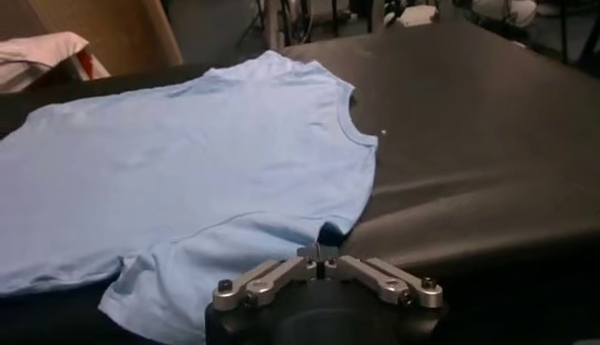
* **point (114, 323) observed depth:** 25 cm
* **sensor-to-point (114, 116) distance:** 51 cm
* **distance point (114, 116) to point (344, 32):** 313 cm
